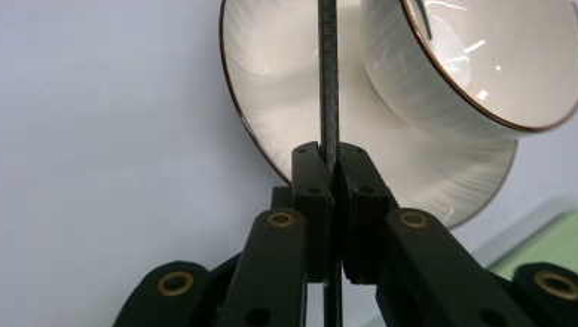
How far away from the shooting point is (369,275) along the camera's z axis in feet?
0.27

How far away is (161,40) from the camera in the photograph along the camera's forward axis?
0.16 m

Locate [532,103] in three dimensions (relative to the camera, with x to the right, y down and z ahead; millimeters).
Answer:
(122, -30, 158)

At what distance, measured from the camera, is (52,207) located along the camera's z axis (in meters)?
0.14

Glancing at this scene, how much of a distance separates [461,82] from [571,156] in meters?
0.14

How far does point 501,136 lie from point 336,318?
0.350ft

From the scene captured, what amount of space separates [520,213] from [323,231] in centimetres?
20.9

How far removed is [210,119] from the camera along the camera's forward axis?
0.16m

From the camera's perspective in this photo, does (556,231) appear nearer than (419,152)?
No

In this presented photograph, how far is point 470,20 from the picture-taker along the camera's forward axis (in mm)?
191

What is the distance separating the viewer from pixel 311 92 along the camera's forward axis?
179 mm

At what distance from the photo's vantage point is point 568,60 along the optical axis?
0.16 metres

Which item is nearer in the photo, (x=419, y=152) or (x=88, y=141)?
(x=88, y=141)

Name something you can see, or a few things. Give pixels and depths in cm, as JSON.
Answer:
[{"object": "thin black chopstick", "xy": [329, 76], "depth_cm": 9.8}, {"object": "white saucer", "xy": [277, 98], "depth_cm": 17.0}, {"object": "white bowl", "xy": [492, 54], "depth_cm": 18.4}]

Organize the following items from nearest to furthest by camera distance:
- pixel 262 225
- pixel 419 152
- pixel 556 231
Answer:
1. pixel 262 225
2. pixel 419 152
3. pixel 556 231

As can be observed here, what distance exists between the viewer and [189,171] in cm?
15.5

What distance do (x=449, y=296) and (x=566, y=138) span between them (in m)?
0.28

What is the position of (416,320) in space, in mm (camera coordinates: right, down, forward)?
(26, 31, 64)
